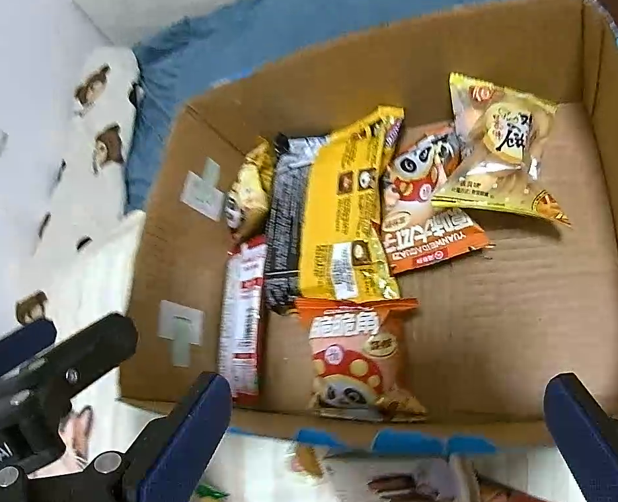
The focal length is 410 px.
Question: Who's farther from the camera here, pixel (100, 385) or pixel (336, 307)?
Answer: pixel (100, 385)

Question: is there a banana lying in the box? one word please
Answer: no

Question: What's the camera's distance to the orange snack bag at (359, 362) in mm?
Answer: approx. 246 mm

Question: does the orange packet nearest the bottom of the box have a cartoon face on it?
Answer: yes, it does

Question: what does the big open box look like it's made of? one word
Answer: cardboard

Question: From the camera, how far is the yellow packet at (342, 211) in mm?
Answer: approx. 292 mm

